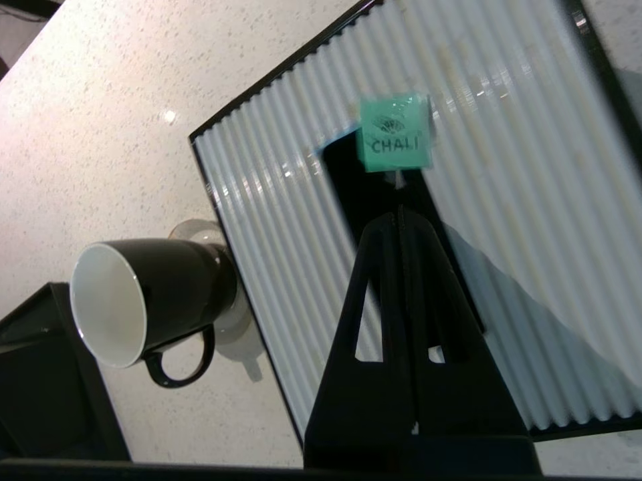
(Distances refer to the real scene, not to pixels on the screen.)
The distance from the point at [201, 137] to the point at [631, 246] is 143 millimeters.
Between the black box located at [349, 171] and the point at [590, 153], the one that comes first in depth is the point at [590, 153].
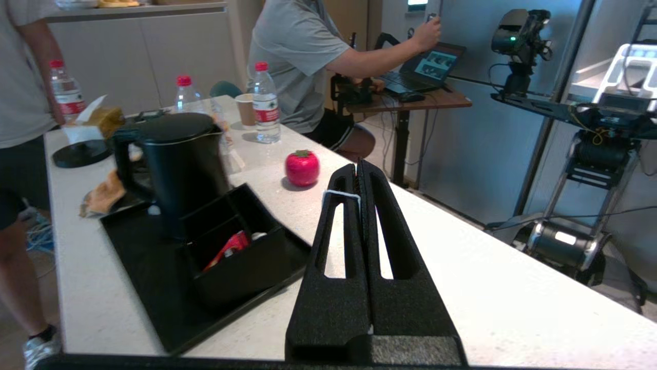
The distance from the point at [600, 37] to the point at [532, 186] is 644 millimeters.
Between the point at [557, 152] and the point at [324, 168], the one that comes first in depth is the point at [324, 168].
